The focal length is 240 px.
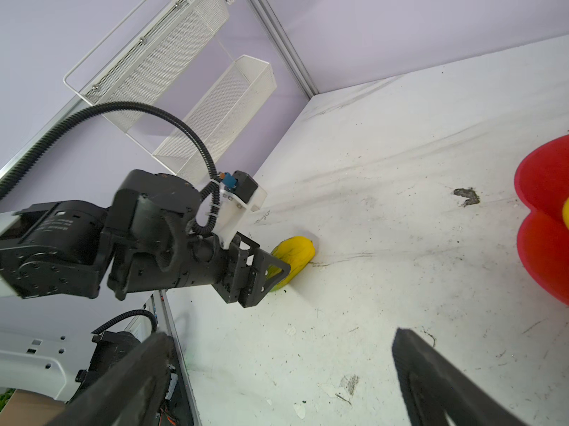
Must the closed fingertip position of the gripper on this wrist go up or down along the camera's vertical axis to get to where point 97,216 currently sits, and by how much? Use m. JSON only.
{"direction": "up", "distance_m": 0.045}

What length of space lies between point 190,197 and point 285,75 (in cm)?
65.1

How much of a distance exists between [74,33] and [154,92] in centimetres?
19.1

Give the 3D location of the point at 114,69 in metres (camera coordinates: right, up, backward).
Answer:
(-0.365, 0.289, -0.495)

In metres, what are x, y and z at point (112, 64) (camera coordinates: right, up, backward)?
(-0.368, 0.298, -0.492)

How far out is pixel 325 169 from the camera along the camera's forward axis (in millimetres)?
508

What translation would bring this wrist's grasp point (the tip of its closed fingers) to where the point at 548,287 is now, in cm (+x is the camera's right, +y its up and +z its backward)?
(19.0, -0.1, -8.0)

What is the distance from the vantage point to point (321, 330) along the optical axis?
1.034 ft

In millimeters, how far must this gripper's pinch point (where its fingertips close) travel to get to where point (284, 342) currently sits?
269

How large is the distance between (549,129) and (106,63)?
0.750m

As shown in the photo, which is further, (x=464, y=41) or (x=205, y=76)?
(x=205, y=76)

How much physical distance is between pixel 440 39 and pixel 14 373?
829 mm

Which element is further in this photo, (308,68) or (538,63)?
(308,68)

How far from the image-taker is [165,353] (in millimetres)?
95

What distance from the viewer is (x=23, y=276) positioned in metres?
0.197

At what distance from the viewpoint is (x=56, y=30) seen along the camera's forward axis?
1.471 feet

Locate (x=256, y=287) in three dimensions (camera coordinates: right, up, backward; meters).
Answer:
(-0.036, -0.086, -0.300)

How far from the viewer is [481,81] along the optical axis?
1.251ft

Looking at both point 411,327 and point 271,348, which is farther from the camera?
point 271,348

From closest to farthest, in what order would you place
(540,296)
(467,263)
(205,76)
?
(540,296)
(467,263)
(205,76)

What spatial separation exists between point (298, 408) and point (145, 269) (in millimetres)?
224

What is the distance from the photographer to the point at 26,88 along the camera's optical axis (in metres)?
0.442

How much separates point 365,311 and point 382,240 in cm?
9.3

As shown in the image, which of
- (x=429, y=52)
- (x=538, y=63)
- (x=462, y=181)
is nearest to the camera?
(x=462, y=181)

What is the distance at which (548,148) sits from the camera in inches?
8.82

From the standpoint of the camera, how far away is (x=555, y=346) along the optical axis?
0.194m

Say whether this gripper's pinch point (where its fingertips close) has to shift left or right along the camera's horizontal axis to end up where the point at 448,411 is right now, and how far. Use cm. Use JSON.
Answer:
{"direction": "right", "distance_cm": 4.7}
